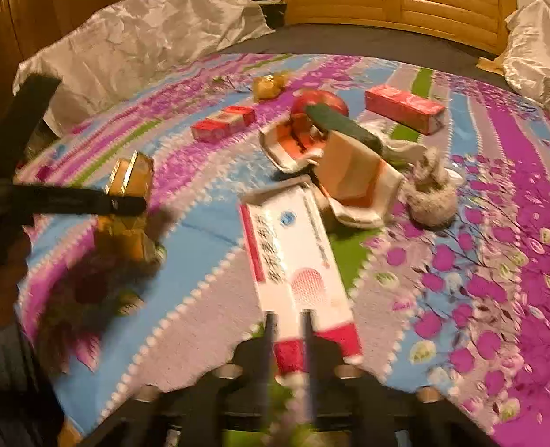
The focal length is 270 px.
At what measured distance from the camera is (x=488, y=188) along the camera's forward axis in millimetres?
238

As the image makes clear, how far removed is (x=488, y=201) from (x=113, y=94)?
4.737 ft

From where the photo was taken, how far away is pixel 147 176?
235 mm

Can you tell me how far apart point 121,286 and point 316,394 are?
20.9 cm

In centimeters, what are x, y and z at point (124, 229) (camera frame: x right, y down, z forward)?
(-12.5, 0.2, 20.3)

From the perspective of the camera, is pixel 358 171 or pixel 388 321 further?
pixel 358 171

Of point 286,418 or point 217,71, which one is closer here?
point 286,418

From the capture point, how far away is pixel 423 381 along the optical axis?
128mm

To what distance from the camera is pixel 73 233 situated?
281mm

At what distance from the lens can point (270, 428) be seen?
0.123 metres

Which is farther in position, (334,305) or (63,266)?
(63,266)

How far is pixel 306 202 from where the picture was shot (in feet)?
0.640

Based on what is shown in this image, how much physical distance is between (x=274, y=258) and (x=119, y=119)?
65.8 centimetres

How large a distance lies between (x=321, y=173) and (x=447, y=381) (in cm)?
18.8

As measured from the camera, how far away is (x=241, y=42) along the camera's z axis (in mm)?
1256

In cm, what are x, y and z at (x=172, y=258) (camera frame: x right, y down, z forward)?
(-9.3, 3.0, 23.3)

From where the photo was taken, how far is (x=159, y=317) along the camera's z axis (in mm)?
188
